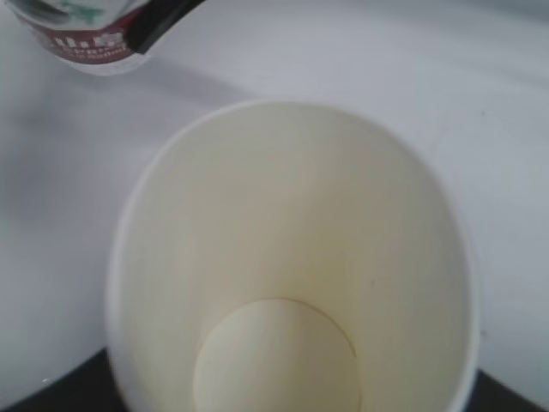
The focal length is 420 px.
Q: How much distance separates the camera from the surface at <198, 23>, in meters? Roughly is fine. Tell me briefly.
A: The surface at <198, 23> lies at roughly 0.28 meters from the camera.
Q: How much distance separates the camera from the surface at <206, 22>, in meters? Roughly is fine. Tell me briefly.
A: The surface at <206, 22> lies at roughly 0.28 meters from the camera.
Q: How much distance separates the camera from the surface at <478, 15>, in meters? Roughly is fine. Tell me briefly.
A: The surface at <478, 15> lies at roughly 0.32 meters from the camera.
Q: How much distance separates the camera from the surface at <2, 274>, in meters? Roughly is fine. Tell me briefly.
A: The surface at <2, 274> lies at roughly 0.18 meters from the camera.
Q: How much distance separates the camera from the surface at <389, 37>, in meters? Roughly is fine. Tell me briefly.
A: The surface at <389, 37> lies at roughly 0.29 meters from the camera.
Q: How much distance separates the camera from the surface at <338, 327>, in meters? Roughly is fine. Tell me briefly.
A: The surface at <338, 327> lies at roughly 0.16 meters from the camera.
